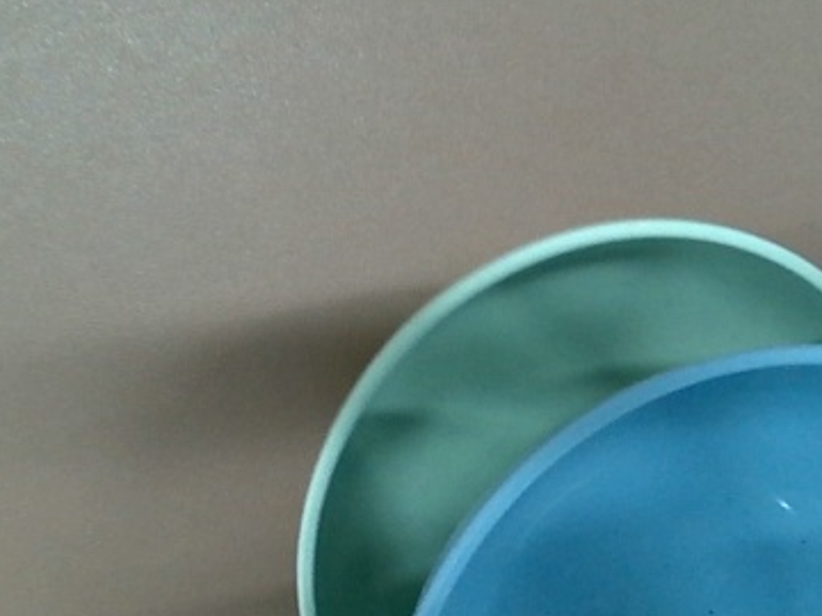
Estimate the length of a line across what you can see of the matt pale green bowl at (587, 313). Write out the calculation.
Physical size ≈ 13.1 cm
Opposite edges: (299, 555), (779, 247)
Apparent size = √((779 − 299)² + (555 − 247)²) = 570 px
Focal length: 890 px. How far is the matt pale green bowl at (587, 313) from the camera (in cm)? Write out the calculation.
Distance from the camera = focal length × physical size ÷ apparent size = 890 × 13.1 ÷ 570 = 20.5 cm
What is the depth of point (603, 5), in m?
0.211
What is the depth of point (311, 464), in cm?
22.1
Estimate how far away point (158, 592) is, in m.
0.221
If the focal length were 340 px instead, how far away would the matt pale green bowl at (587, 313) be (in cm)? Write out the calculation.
Distance from the camera = focal length × physical size ÷ apparent size = 340 × 13.1 ÷ 570 = 7.8 cm
